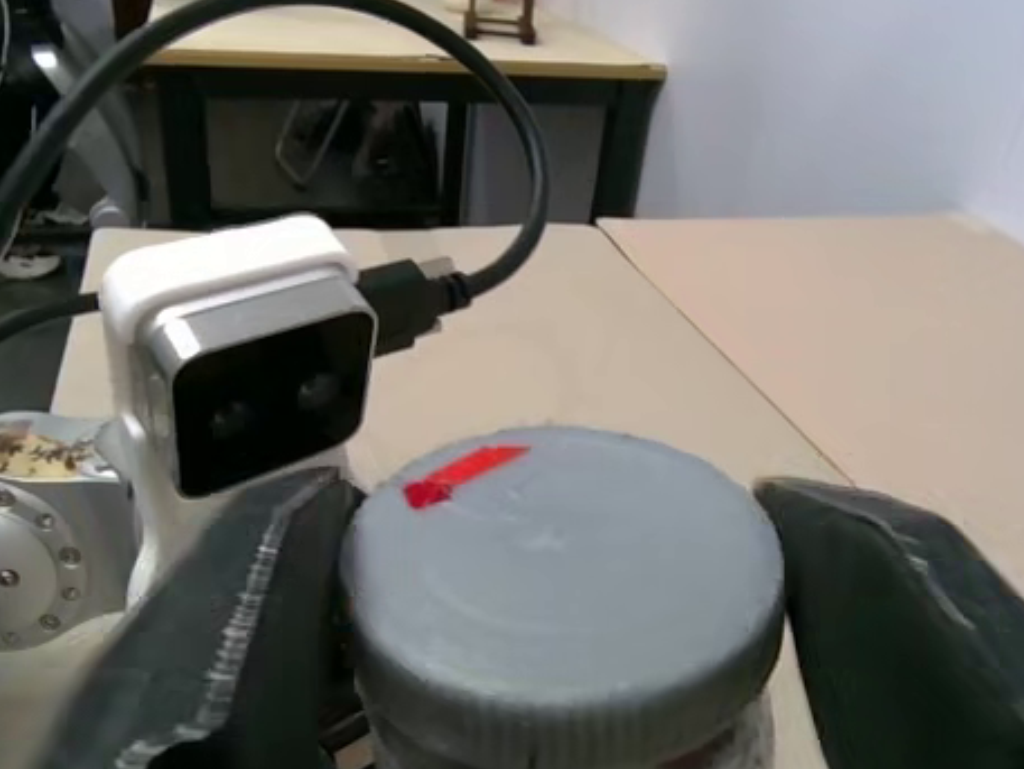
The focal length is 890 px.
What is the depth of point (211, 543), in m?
0.077
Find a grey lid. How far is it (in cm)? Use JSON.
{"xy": [570, 617], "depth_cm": 8.4}
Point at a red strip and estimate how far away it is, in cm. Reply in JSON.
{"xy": [424, 494], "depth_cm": 10.0}
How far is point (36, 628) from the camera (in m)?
0.263
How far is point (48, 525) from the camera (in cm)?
25.0
